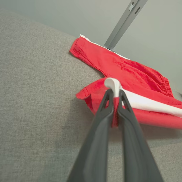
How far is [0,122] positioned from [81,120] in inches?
3.59

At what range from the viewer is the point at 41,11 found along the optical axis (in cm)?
52.8

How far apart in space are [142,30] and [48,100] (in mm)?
678

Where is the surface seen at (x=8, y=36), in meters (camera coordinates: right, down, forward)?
(-0.133, -0.089, 0.215)

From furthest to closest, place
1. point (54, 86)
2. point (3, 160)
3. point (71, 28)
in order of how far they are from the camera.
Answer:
point (71, 28) > point (54, 86) > point (3, 160)

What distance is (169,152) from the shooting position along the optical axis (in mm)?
225

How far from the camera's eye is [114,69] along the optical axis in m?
0.28

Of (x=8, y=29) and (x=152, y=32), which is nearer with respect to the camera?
(x=8, y=29)

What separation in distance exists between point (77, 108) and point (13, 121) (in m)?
0.08

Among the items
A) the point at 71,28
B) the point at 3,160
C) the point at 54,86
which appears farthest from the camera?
the point at 71,28

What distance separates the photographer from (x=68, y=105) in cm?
18.8

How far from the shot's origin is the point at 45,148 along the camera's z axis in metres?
0.14

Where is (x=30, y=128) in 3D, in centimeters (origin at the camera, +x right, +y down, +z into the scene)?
(-6.7, 4.1, 14.9)

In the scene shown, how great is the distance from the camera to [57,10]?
0.53 m

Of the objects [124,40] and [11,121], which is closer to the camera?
[11,121]

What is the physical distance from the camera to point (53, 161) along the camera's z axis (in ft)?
0.46

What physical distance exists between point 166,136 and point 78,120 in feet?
0.65

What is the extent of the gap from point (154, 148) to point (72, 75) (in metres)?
0.20

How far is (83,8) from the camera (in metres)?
0.54

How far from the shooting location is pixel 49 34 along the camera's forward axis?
27.3cm

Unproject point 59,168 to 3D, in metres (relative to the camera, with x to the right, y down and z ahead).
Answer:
(-0.034, 0.083, 0.139)

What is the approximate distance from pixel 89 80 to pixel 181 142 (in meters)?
0.26

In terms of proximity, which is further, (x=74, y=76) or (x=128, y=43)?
(x=128, y=43)
